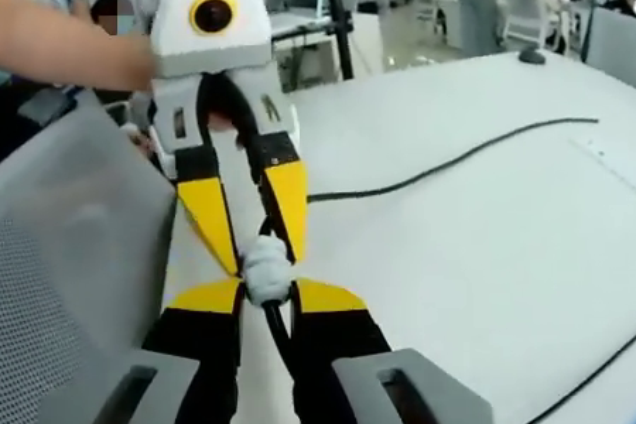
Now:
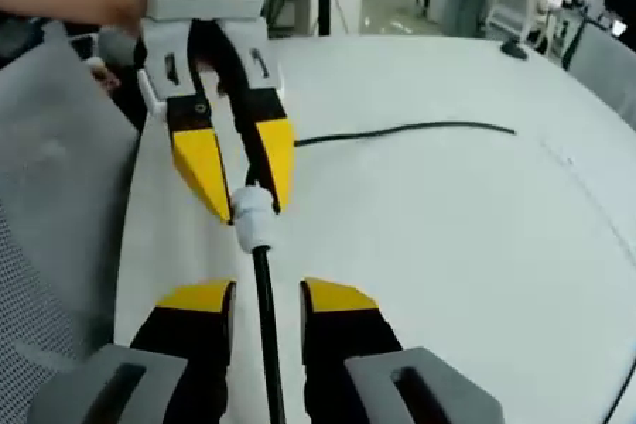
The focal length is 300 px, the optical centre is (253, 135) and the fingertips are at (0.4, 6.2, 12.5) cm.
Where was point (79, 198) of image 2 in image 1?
[121, 256]
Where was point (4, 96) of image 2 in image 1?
[39, 161]
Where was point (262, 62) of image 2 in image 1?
[273, 108]
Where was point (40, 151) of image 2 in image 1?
[78, 213]
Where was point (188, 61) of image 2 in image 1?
[197, 114]
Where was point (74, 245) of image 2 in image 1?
[115, 301]
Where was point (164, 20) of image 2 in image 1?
[173, 77]
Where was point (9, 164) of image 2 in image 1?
[46, 225]
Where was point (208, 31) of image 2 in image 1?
[218, 84]
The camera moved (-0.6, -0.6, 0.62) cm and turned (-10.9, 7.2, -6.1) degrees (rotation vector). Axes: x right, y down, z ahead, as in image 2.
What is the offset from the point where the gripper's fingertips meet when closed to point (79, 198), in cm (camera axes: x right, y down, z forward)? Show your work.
In image 1: (121, 256)
Lens distortion: too large to triangulate
Depth ~ 24.6 cm
Right of the camera ~ -16.5 cm
Down from the camera ~ 6.0 cm
From the fingertips = (right, down, depth) - fingertips = (-16.5, 6.0, 24.6) - (0.4, 6.2, 12.5) = (-16.9, -0.2, 12.1) cm
Between the fingers? no
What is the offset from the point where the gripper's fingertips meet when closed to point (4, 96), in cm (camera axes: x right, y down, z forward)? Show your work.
In image 1: (39, 161)
Lens distortion: too large to triangulate
Depth ~ 20.5 cm
Right of the camera ~ -23.1 cm
Down from the camera ~ -3.6 cm
From the fingertips = (right, down, depth) - fingertips = (-23.1, -3.6, 20.5) - (0.4, 6.2, 12.5) = (-23.5, -9.8, 8.0) cm
Between the fingers? no
